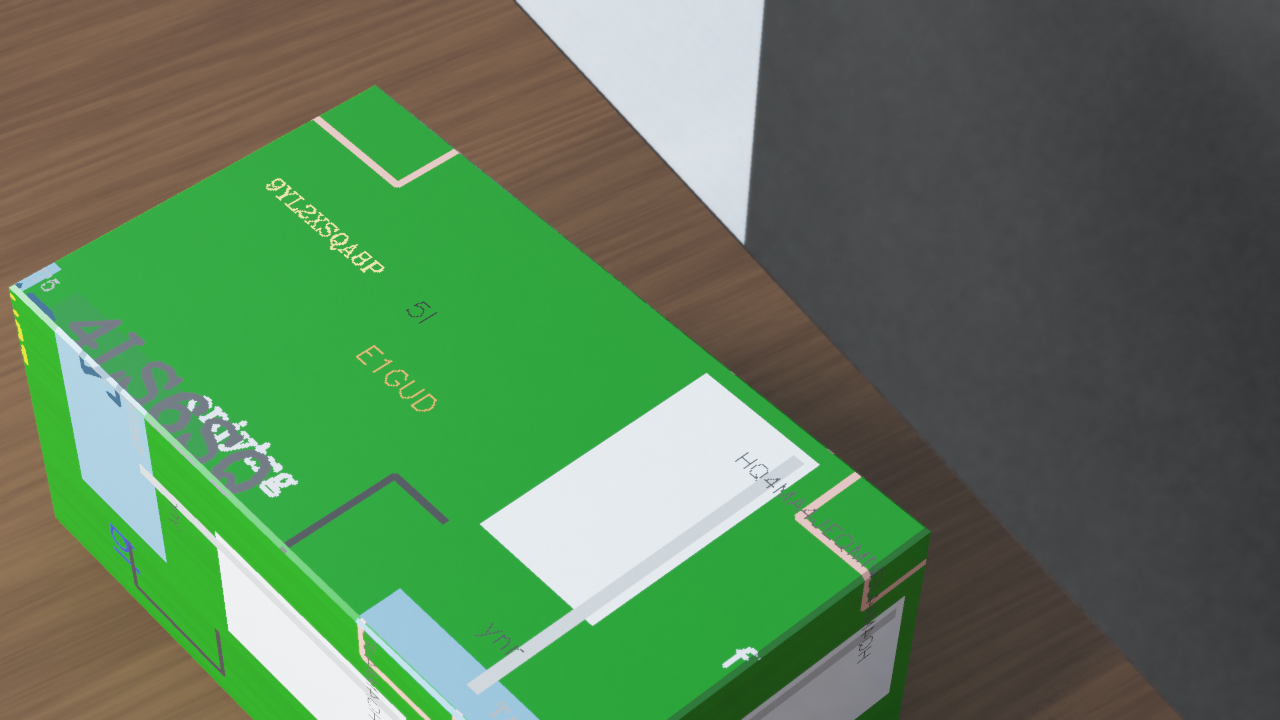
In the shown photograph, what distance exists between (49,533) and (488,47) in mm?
159

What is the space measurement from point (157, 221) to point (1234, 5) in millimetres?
558

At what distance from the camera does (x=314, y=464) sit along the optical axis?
42.9 centimetres

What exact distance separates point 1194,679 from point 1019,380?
14.5 cm

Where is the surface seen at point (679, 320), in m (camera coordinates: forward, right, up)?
(0.539, 0.008, 0.008)

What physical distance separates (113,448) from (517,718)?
99 mm

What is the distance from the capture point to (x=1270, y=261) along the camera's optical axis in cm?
97.1

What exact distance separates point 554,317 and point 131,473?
0.076m

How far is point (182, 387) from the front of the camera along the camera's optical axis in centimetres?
43.9

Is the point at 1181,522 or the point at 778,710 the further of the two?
the point at 1181,522

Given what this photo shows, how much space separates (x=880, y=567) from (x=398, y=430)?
8.1 centimetres

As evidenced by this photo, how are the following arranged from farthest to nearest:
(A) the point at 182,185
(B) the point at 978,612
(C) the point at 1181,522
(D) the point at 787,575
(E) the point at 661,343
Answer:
(C) the point at 1181,522 > (A) the point at 182,185 > (B) the point at 978,612 > (E) the point at 661,343 > (D) the point at 787,575

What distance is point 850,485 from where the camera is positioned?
0.429 m

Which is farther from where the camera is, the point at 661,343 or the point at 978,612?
the point at 978,612

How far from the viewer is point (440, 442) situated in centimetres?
43.3

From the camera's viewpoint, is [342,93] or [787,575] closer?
[787,575]

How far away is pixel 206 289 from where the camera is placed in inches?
17.90

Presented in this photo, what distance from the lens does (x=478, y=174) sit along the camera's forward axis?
0.476 m

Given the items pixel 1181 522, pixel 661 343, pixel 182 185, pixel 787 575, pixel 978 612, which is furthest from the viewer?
pixel 1181 522

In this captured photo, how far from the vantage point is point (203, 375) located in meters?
0.441

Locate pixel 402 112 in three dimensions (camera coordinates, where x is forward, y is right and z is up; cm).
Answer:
(48.6, -4.3, 4.5)

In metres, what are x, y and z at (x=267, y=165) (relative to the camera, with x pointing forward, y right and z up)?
(0.476, -0.066, 0.034)

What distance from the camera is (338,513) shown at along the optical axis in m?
0.422
